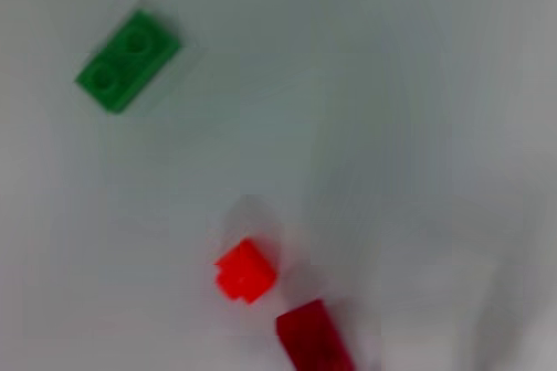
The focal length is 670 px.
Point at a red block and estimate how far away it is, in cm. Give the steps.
Location: (245, 276)
Edges: (226, 252), (260, 295)
Apparent size = sqrt((260 - 226)^2 + (295 - 252)^2) = 55 px
Actual size ≈ 1.6 cm
Depth = focal length * actual size / apparent size = 670 * 1.6 / 55 = 19.5 cm
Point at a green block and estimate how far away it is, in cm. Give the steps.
Location: (140, 48)
Edges: (95, 98), (161, 25)
Apparent size = sqrt((161 - 95)^2 + (98 - 25)^2) = 98 px
Actual size ≈ 3.3 cm
Depth = focal length * actual size / apparent size = 670 * 3.3 / 98 = 22.6 cm
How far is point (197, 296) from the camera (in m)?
0.22
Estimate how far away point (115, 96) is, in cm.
22.0
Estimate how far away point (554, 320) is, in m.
0.20
